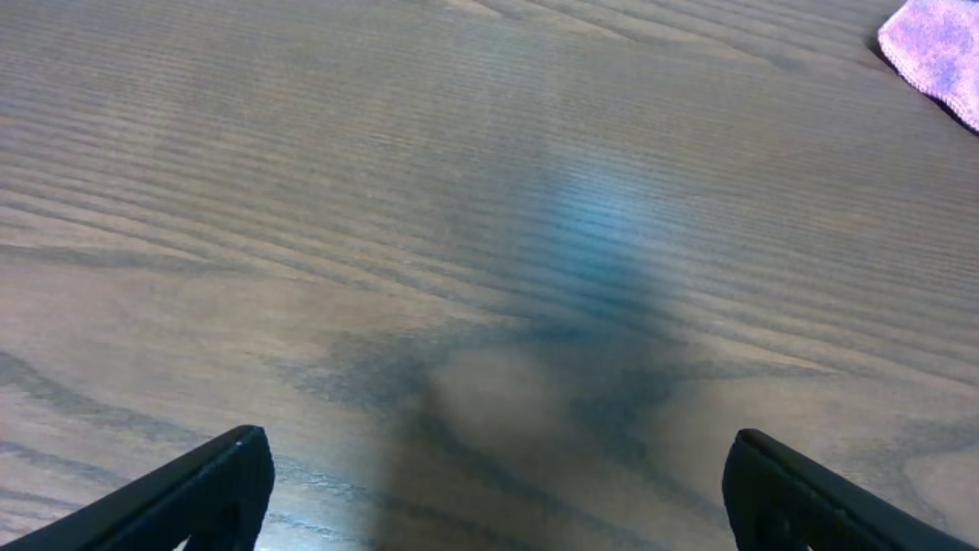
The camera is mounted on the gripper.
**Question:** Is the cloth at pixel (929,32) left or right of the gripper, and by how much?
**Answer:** For the cloth at pixel (929,32): 26.3 centimeters right.

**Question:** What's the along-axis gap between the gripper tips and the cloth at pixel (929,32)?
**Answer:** Approximately 26.1 centimeters.

